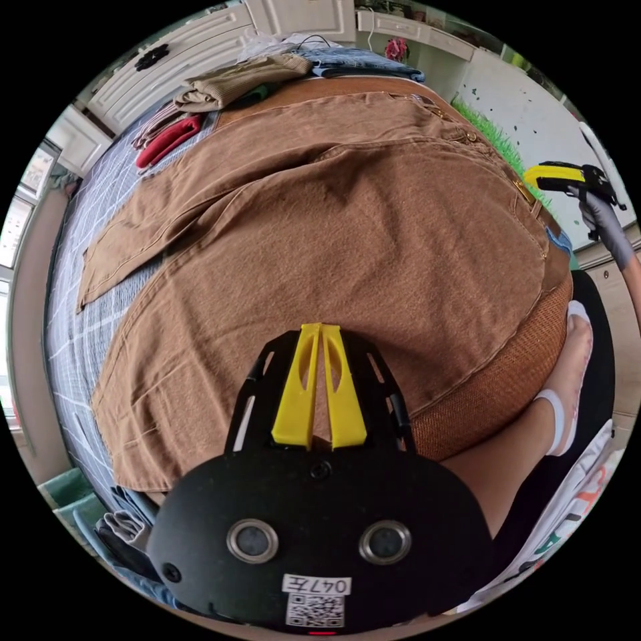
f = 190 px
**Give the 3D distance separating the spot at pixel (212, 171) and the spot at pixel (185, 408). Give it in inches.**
32.8 inches

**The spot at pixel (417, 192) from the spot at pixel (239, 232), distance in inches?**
19.1 inches

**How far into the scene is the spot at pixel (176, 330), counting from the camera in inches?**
16.8 inches

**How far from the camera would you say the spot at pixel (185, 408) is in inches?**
15.7 inches

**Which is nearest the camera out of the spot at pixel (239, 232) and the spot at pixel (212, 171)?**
the spot at pixel (239, 232)

